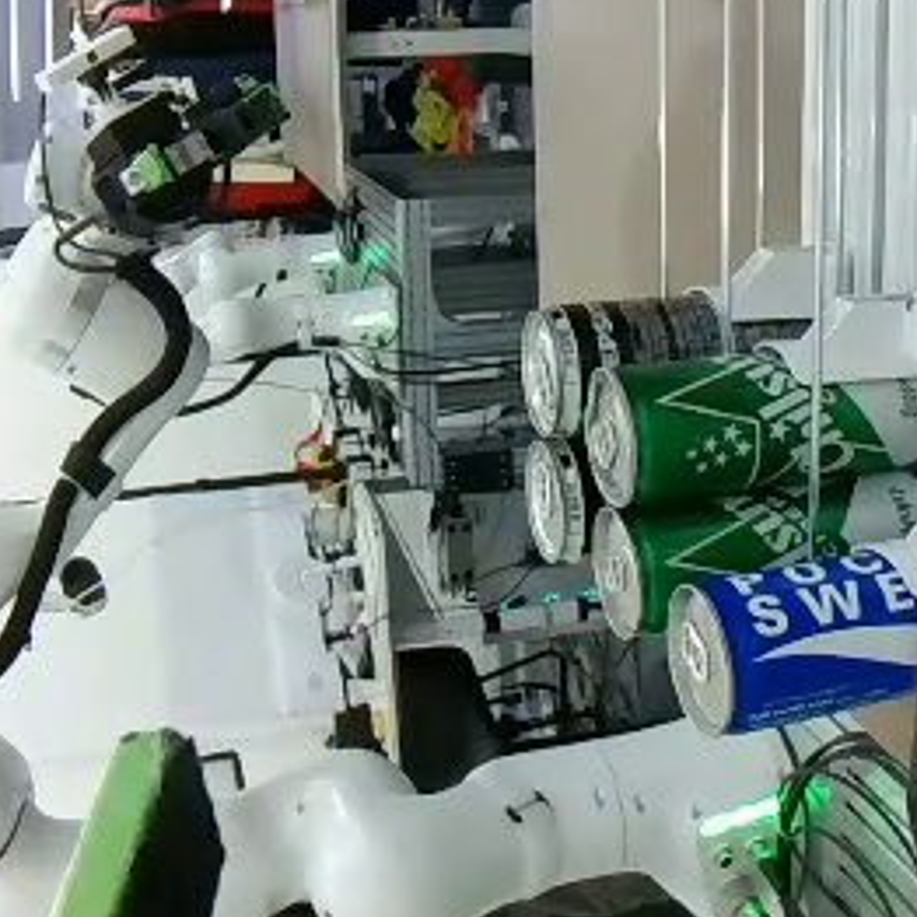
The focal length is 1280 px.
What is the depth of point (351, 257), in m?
2.961
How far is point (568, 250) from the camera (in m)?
0.961
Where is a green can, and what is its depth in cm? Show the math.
Pixel: (733, 421)
Endpoints: (749, 356), (763, 488)
Apparent size = √((763 − 749)² + (488 − 356)²) = 133 px
Real size ≈ 5.0 cm
Depth = focal length × real size / apparent size = 1280 × 5.0 / 133 = 48.1 cm
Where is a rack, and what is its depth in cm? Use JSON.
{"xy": [904, 33], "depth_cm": 49.1}
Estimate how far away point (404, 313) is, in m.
2.639
